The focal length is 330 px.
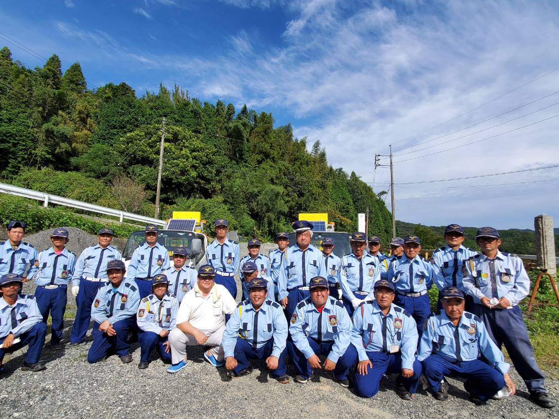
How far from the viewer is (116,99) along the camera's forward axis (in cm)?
3122

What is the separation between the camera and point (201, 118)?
113 feet

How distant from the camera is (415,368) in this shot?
3716 mm

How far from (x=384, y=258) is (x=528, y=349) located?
2.99m

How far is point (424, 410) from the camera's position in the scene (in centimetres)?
347

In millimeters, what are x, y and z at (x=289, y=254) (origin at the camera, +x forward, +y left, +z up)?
(5486, -155, -753)

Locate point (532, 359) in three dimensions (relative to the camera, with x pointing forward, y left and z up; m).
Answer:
(3.72, -2.83, -1.68)

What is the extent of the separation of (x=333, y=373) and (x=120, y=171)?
2649 cm

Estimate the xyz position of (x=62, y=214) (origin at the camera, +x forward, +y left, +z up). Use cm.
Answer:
(1075, 715, -19)

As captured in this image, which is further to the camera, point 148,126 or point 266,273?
point 148,126

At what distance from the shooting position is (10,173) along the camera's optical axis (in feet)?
82.2

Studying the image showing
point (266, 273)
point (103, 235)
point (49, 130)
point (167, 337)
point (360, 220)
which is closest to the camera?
point (167, 337)

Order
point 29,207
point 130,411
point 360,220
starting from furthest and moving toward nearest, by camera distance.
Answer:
point 360,220 > point 29,207 > point 130,411

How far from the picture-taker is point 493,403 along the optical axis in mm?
3643

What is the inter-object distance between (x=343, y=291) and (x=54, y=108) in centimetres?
3517

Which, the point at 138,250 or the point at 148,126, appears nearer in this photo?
the point at 138,250

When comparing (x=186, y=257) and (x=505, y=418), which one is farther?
(x=186, y=257)

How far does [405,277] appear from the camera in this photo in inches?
196

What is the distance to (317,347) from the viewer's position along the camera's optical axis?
13.6ft

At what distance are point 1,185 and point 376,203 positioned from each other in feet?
225

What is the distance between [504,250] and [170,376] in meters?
4.70

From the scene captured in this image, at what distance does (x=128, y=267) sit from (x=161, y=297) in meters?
1.32

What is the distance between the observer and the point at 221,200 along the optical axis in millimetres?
27925
